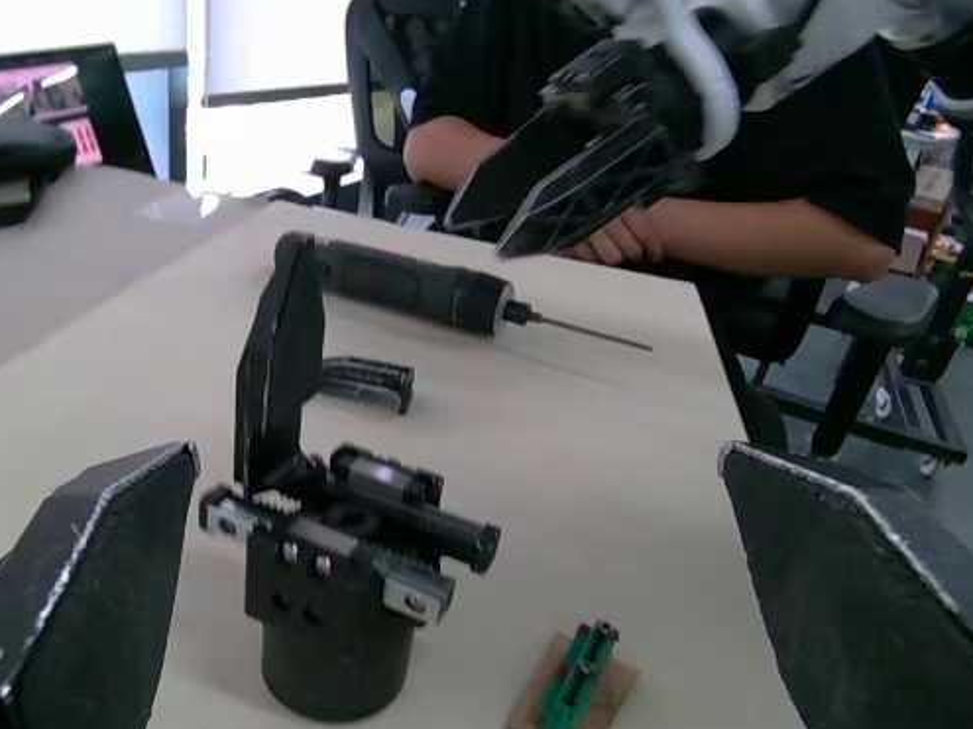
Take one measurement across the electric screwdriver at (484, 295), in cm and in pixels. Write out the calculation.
True size ≈ 4.1 cm
Edge pixels: (475, 332), (490, 273)
Apparent size = √((490 − 475)² + (332 − 273)²) = 61 px
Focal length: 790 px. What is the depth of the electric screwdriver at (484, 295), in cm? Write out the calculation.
Distance = focal length × true size ÷ apparent size = 790 × 4.1 ÷ 61 = 53.1 cm
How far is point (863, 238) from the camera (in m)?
0.830
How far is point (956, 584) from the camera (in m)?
0.065
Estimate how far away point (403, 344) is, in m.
0.481
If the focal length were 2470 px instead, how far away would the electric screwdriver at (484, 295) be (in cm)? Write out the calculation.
Distance = focal length × true size ÷ apparent size = 2470 × 4.1 ÷ 61 = 166.0 cm
